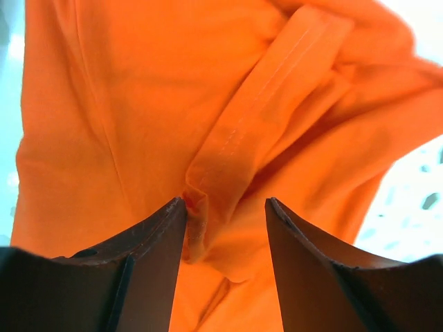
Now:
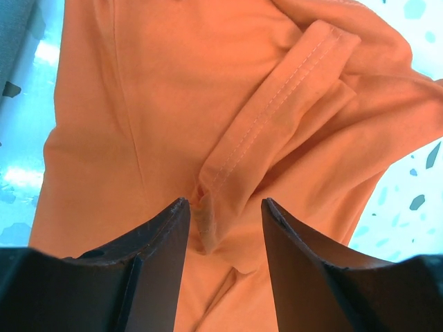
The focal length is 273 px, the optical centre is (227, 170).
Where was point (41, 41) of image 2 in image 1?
[8, 46]
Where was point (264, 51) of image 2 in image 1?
[246, 43]
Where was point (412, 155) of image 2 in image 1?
[422, 151]
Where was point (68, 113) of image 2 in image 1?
[37, 120]
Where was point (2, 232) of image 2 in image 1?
out of view
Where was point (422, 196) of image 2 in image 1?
[435, 194]
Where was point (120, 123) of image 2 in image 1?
[93, 128]
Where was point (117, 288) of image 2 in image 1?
on the gripper
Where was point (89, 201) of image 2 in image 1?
[68, 211]
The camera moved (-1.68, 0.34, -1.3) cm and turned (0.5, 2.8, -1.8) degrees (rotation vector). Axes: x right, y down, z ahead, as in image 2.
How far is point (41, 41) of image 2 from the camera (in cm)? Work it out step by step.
Match in image 1: (8, 46)
Lens distortion: small
Without the rotation = (8, 46) rotated by (-0.5, -2.8, 1.8) degrees = (-10, 37)
Disparity in x = -10 − 41 = -51 px
Pixels from centre = -10 − 227 = -237 px
Depth = (focal length × move right − pixels from centre × move ahead) ÷ disparity = (273 × (-1.68) − (-237) × (-1.3)) ÷ (-51) = (-458.64 − 308.1) ÷ (-51) = -766.74 ÷ (-51) = 15.0 cm
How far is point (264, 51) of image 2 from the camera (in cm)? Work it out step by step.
Match in image 1: (246, 43)
Lens distortion: small
Without the rotation = (246, 43) rotated by (-0.5, -2.8, 1.8) degrees = (236, 47)
Disparity in x = 236 − 264 = -28 px
Pixels from centre = 236 − 227 = 9 px
Depth = (focal length × move right − pixels from centre × move ahead) ÷ disparity = (273 × (-1.68) − 9 × (-1.3)) ÷ (-28) = (-458.64 − (-11.7)) ÷ (-28) = -446.94 ÷ (-28) = 16.0 cm
